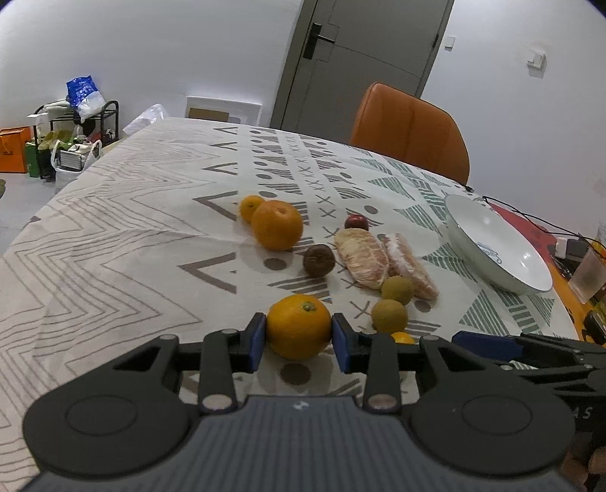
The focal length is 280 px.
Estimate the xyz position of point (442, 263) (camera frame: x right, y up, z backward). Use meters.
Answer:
(0.159, -0.013, -0.286)

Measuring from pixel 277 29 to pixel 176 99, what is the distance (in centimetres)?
71.8

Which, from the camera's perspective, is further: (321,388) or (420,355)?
(321,388)

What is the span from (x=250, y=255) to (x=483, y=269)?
25.6 cm

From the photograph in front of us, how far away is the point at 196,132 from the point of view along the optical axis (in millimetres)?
404

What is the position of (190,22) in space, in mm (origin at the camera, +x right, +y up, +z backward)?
(-616, 1290, -1094)

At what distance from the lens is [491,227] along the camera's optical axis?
383 mm

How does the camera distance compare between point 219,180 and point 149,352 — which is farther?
point 219,180

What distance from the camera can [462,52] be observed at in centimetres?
108.9

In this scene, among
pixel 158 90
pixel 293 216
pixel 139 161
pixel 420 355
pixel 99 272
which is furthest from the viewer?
pixel 158 90

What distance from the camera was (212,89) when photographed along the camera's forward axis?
1392 millimetres

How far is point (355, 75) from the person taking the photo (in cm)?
142.6

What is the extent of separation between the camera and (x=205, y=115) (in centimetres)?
145.3

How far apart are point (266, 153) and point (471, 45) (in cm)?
153.5

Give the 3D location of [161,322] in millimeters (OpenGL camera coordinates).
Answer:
(-83, -42, -151)

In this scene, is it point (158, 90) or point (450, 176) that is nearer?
point (450, 176)

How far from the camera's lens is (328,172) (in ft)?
1.260

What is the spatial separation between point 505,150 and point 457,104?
18.32 inches

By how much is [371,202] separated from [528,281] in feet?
0.857

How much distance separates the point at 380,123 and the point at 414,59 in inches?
46.60

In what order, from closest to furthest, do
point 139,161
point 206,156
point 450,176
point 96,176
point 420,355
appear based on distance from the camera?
point 420,355 → point 96,176 → point 139,161 → point 206,156 → point 450,176

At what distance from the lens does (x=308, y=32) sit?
4.043ft

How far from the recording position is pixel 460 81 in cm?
115.4
